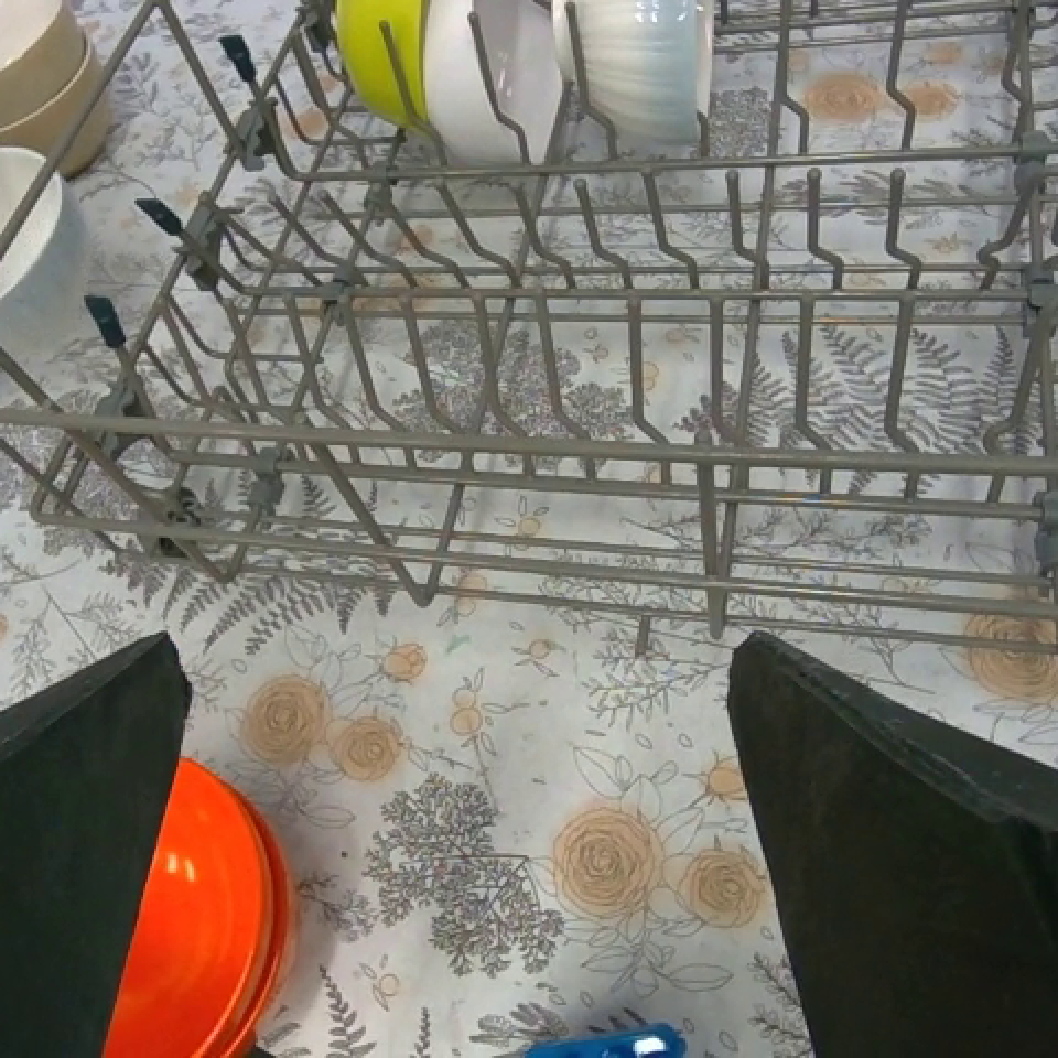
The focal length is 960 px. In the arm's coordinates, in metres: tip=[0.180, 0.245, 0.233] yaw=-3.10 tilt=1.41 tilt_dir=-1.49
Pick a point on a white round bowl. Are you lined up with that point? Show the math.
White round bowl: at (660, 56)
Where the gripper would land if lowered vertically: (631, 903)
Offset right in the image ~ 0.054 m
Offset up in the image ~ 0.313 m
Image right, in the arm's axes = (cos(yaw), sin(yaw)) = (cos(-3.10), sin(-3.10)) = (-0.999, -0.042)
Image up, in the arm's axes = (-sin(yaw), cos(yaw)) = (0.042, -0.999)
Move = offset right * image right + offset up * image up = 0.054 * (-0.999, -0.042) + 0.313 * (0.042, -0.999) = (-0.041, -0.315) m
New position = tip + move = (0.180, 0.245) + (-0.041, -0.315) = (0.139, -0.070) m
Distance to move = sqrt((-0.041)**2 + (-0.315)**2) = 0.318 m
Lined up (within 0.02 m)? 0.318 >= 0.02, so no
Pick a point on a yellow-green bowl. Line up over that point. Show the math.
Yellow-green bowl: at (389, 98)
Where the gripper would land if lowered vertically: (631, 903)
Offset right in the image ~ -0.074 m
Offset up in the image ~ 0.363 m
Image right, in the arm's axes = (cos(yaw), sin(yaw)) = (cos(-3.10), sin(-3.10)) = (-0.999, -0.042)
Image up, in the arm's axes = (-sin(yaw), cos(yaw)) = (0.042, -0.999)
Move = offset right * image right + offset up * image up = -0.074 * (-0.999, -0.042) + 0.363 * (0.042, -0.999) = (0.089, -0.360) m
New position = tip + move = (0.180, 0.245) + (0.089, -0.360) = (0.269, -0.115) m
Distance to move = sqrt(0.089**2 + (-0.360)**2) = 0.371 m
Lined up before moving (within 0.02 m)? 0.371 >= 0.02, so no
